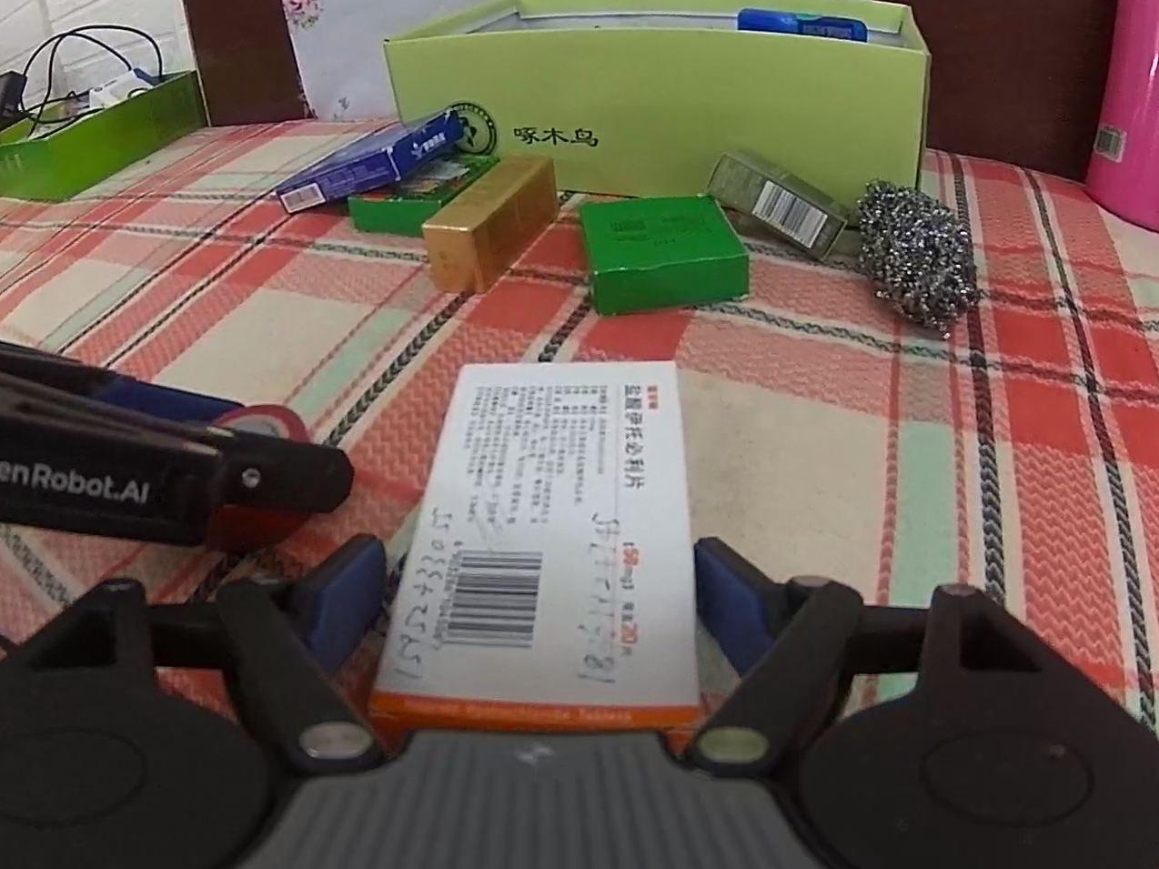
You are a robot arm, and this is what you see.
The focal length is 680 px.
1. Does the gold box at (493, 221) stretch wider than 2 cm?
yep
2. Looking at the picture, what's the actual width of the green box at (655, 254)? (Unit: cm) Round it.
About 6 cm.
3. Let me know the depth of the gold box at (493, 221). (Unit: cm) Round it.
Around 28 cm.
